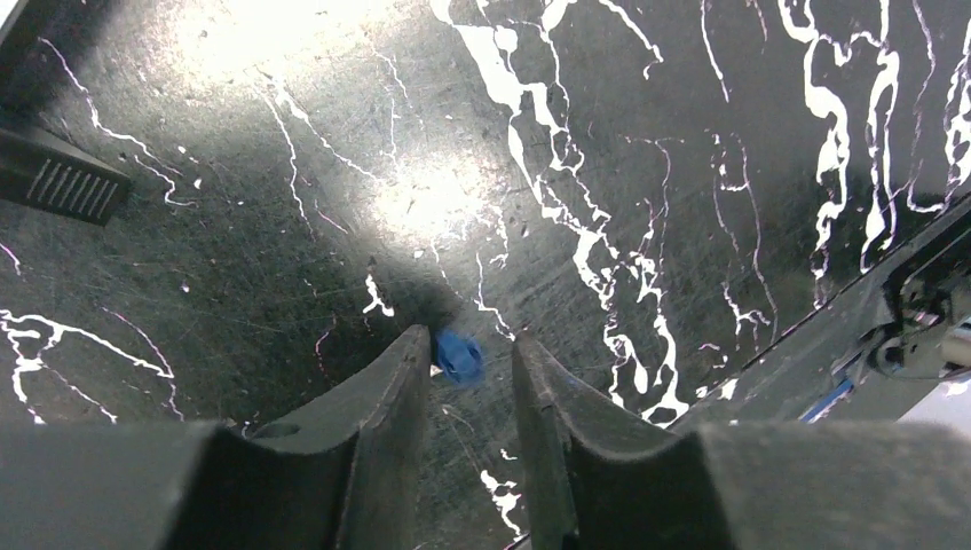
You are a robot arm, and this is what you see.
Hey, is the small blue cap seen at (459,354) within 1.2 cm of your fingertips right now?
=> No
